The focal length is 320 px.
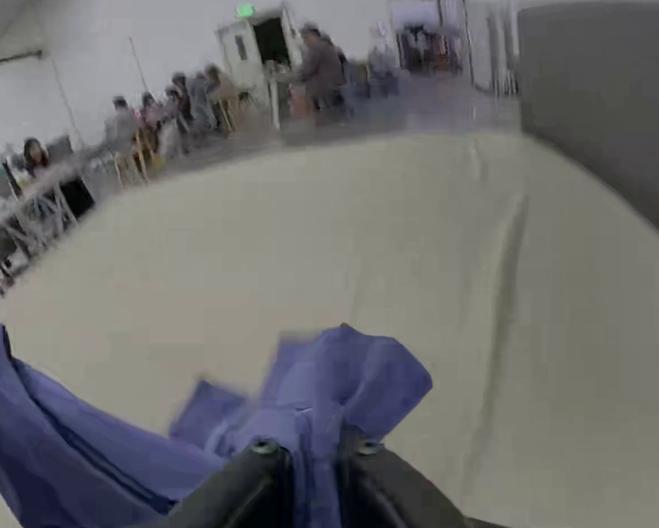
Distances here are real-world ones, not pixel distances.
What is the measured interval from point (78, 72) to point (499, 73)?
365.62 inches

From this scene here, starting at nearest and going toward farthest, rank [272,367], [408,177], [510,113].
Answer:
[272,367] → [408,177] → [510,113]

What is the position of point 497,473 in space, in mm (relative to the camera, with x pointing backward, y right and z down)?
(-239, 168, 198)

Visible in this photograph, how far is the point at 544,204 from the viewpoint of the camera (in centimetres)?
61.8

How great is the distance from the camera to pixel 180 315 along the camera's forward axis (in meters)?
0.513

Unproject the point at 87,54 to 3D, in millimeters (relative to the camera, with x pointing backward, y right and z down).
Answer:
(-5074, -5580, -5146)

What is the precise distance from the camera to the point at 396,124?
369.3 cm

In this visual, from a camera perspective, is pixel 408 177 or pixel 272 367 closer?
pixel 272 367

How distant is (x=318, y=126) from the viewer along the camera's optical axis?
4.144 metres

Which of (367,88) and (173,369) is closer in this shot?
(173,369)

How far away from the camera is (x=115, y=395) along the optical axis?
0.383 m

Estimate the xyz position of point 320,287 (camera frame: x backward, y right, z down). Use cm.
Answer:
(-51.3, -1.4, 3.8)

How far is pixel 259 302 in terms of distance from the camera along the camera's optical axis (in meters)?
0.508

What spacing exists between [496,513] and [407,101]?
19.067 ft

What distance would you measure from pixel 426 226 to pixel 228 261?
0.400 metres

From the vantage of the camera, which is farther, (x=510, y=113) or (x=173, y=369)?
(x=510, y=113)

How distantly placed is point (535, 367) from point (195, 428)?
419 mm

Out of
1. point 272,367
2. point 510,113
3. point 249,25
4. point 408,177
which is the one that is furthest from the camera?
point 249,25

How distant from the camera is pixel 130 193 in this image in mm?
1320

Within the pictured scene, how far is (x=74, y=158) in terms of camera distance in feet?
5.529

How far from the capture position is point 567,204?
1.975 feet

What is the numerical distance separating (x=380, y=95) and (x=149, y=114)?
399.8cm

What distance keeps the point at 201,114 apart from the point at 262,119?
1642 millimetres
